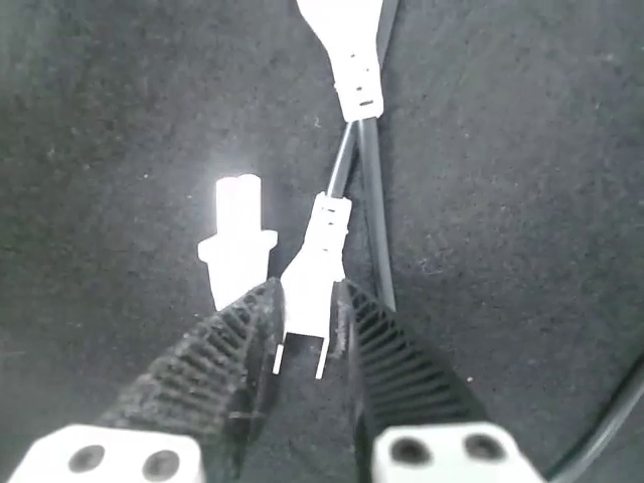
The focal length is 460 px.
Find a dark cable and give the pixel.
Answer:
(374,211)

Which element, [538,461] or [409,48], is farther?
[538,461]

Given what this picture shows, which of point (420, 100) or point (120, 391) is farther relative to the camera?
point (120, 391)

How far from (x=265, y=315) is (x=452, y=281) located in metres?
0.054

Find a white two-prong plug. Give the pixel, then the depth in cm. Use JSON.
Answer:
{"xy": [314, 275], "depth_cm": 12.4}

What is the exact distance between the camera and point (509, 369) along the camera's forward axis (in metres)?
0.136

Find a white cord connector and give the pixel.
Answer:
(354,62)

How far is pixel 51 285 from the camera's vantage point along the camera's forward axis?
0.134 m

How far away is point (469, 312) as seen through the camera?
131 millimetres

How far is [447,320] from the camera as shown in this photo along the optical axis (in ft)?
0.433

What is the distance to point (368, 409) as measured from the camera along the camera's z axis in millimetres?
85

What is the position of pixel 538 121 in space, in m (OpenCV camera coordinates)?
(0.055, -0.028, 0.114)

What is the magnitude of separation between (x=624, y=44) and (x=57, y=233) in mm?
154

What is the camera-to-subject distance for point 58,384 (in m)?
0.145

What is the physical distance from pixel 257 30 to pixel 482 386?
118mm

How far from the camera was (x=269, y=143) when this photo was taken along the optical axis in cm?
11.9

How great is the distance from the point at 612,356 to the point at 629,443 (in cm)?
3.4

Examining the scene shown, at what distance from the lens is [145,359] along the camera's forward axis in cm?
14.0

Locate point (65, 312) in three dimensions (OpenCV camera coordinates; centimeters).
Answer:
(-7.4, 2.3, 13.7)
